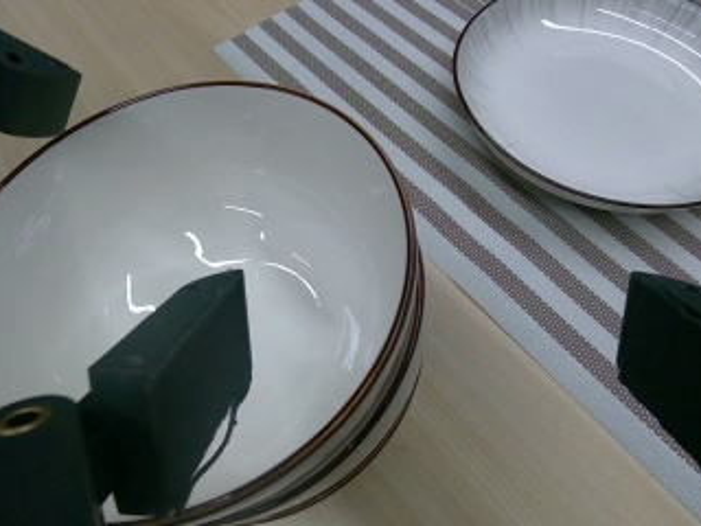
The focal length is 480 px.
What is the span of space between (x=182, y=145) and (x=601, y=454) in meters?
0.202

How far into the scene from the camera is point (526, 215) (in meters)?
0.252

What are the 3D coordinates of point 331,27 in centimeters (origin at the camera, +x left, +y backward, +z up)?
(1.2, -33.6, 16.6)

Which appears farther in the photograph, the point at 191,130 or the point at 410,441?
the point at 410,441

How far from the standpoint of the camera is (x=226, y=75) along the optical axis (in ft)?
1.048

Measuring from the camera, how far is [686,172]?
0.246 m

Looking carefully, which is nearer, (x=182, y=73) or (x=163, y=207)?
(x=163, y=207)

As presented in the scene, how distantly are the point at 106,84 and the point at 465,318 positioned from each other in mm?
276

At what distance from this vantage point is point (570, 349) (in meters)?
0.216

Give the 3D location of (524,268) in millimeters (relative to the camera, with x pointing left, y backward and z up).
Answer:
(-89, -237, -3)

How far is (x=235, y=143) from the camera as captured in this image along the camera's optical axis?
151mm

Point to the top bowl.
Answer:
[180,253]

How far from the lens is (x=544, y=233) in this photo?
246mm

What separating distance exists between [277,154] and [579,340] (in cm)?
16.3

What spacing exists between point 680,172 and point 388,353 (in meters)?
0.238

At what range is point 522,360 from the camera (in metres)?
0.216

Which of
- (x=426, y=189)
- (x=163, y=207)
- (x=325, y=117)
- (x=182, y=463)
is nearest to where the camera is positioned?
(x=182, y=463)

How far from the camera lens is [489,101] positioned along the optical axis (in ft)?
0.917
